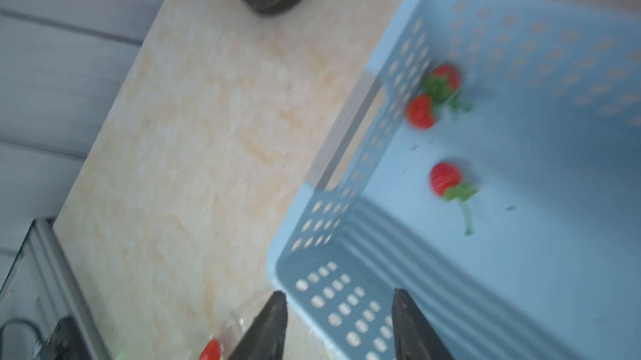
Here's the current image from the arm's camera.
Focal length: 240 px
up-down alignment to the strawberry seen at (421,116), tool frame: up: 2.3 cm
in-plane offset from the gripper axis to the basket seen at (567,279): right: 15.0 cm, then down: 5.4 cm
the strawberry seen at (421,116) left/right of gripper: right
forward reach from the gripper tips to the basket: 4.7 cm
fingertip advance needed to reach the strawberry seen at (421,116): 13.2 cm
